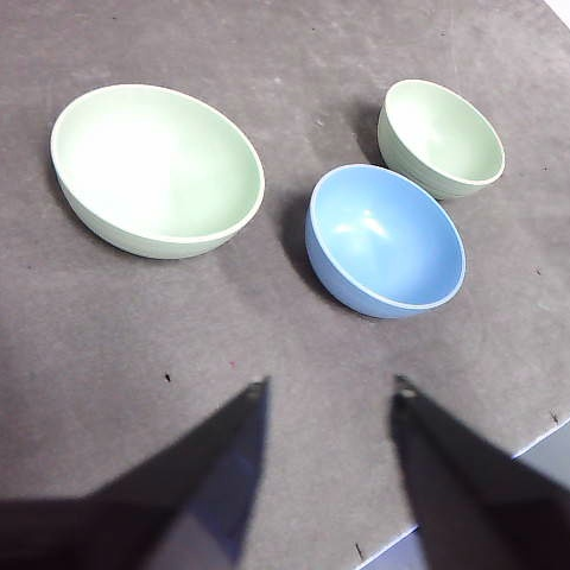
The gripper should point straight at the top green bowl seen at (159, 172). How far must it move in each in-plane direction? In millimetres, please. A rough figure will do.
Left 131mm / up 8mm

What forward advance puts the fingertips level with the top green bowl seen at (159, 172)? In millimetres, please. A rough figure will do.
About 303mm

